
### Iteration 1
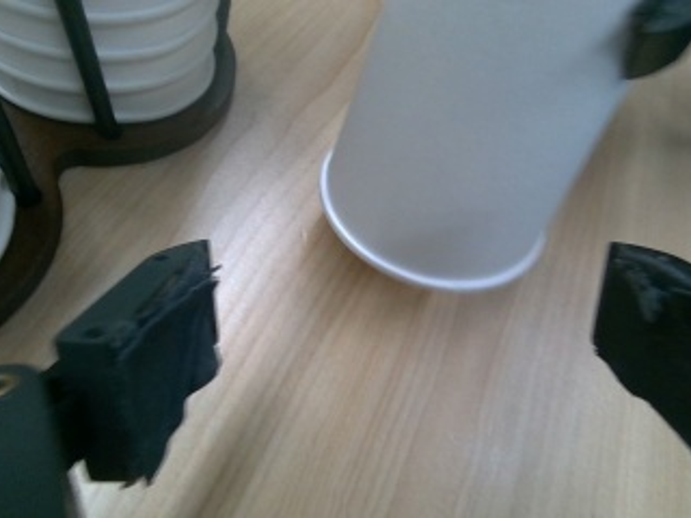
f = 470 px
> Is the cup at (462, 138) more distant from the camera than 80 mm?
Yes
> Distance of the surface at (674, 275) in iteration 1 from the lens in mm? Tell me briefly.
Estimated at 73 mm.
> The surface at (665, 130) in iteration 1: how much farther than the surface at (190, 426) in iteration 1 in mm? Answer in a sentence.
I'd say 154 mm.

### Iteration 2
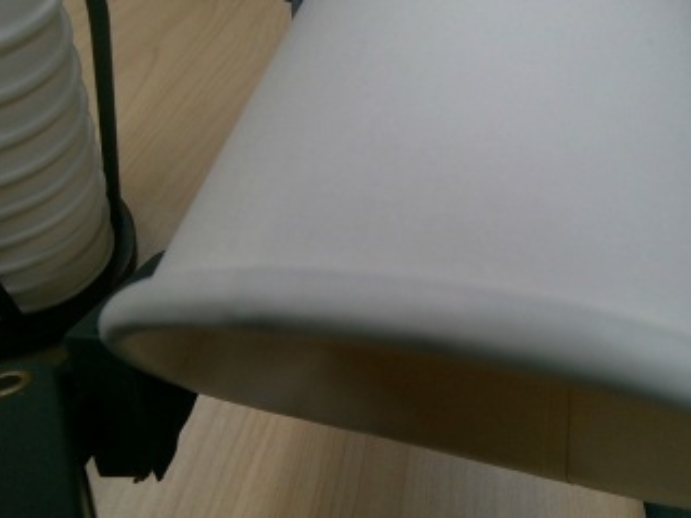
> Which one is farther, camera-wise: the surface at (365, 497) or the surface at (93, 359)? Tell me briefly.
the surface at (365, 497)
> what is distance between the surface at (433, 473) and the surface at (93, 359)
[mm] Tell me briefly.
Roughly 177 mm.
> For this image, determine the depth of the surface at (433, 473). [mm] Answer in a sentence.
The surface at (433, 473) sits about 203 mm away.
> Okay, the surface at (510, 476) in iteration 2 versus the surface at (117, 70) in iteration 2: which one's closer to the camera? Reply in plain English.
The surface at (510, 476) in iteration 2, by the look of it.

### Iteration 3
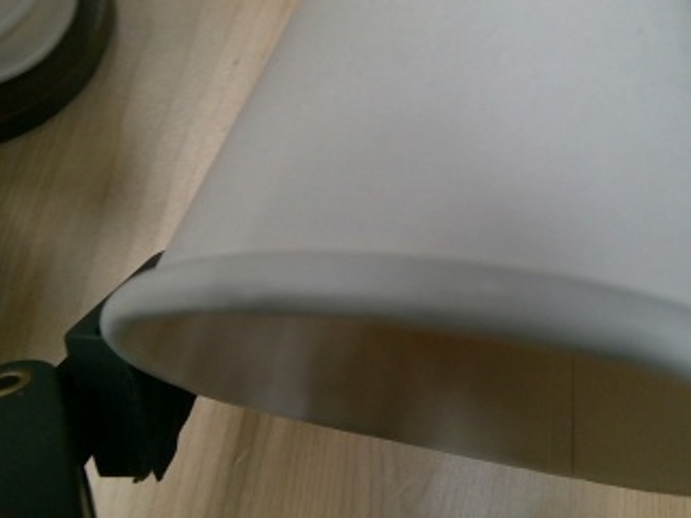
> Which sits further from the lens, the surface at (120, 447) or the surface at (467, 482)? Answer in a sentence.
The surface at (467, 482) is further away.
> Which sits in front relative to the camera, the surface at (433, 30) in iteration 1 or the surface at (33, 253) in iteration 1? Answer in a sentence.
That's the surface at (433, 30) in iteration 1.

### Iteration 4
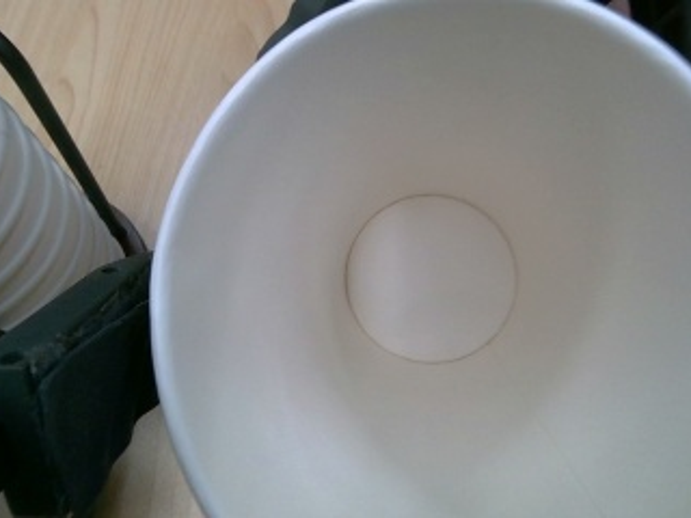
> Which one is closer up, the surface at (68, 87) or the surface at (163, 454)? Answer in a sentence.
The surface at (163, 454) is closer.

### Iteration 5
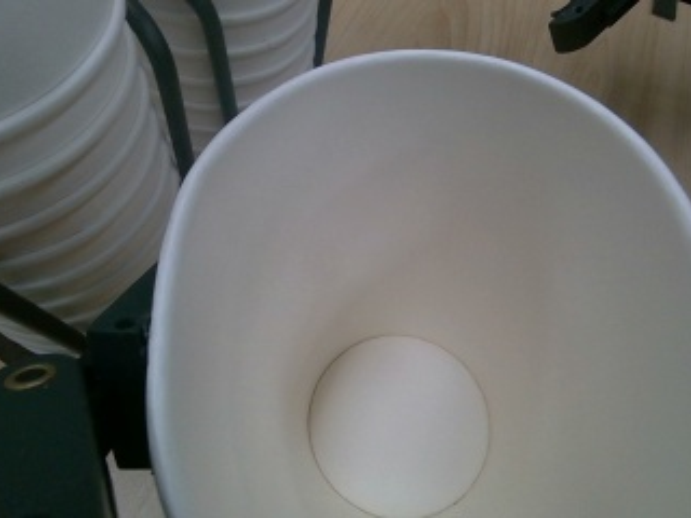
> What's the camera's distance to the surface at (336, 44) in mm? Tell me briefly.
332 mm.
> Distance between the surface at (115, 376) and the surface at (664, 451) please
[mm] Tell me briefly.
roughly 77 mm
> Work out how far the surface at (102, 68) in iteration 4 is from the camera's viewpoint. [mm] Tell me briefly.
Around 296 mm.
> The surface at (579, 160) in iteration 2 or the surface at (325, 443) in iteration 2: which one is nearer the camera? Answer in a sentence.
The surface at (579, 160) in iteration 2 sits closer.
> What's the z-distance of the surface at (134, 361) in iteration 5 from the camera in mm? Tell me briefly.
About 67 mm from the camera.
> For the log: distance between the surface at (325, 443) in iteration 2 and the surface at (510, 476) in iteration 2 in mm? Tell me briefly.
Around 87 mm.
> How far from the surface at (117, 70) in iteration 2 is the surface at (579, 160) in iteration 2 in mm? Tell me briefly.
Estimated: 358 mm.
